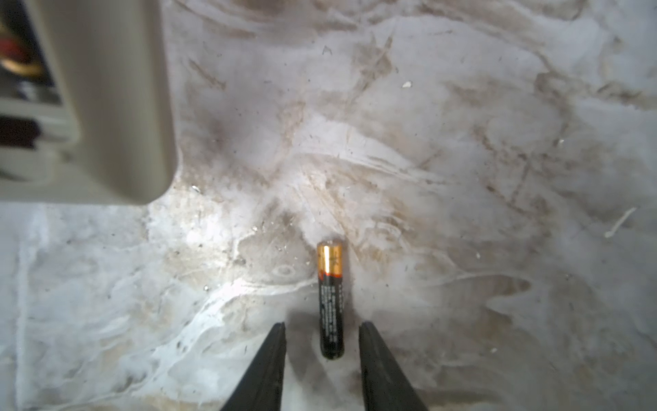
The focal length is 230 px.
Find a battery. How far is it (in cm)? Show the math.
Pixel: (331, 299)
Opposite edges: (329, 241), (331, 359)
Size in the image = √((331 − 329)² + (359 − 241)²) = 118 px
True size ≈ 4.6 cm
Depth = focal length × true size ÷ size in the image = 230 × 4.6 ÷ 118 = 9.0 cm
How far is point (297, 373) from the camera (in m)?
0.10
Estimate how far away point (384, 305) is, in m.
0.10
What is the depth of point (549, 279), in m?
0.10
